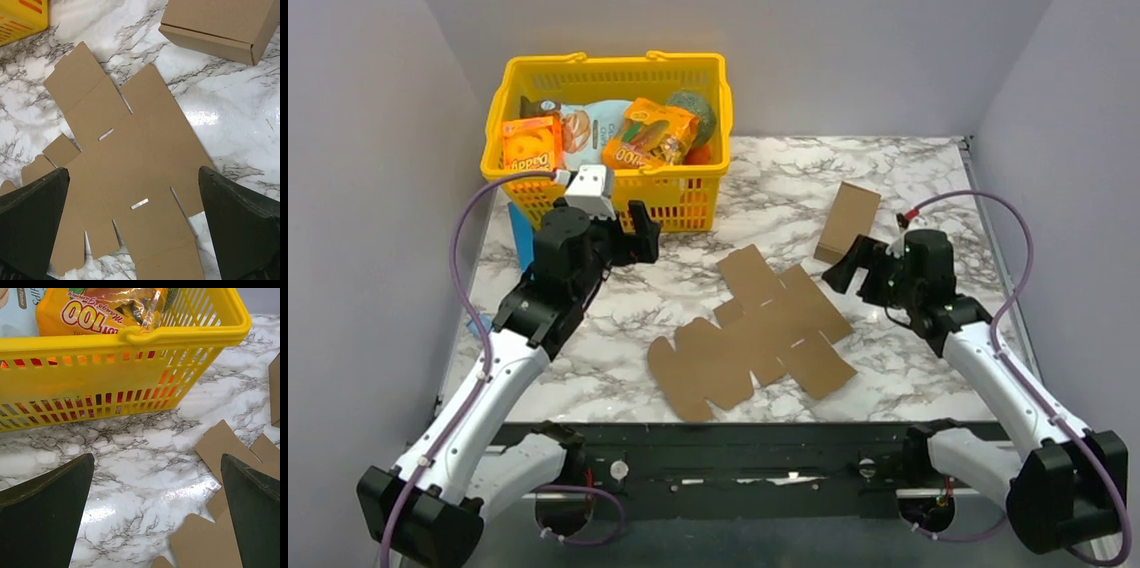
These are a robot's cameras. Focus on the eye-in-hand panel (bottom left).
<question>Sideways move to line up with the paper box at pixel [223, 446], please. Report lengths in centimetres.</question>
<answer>12.0 centimetres to the right</answer>
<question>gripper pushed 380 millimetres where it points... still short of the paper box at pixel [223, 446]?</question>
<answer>no</answer>
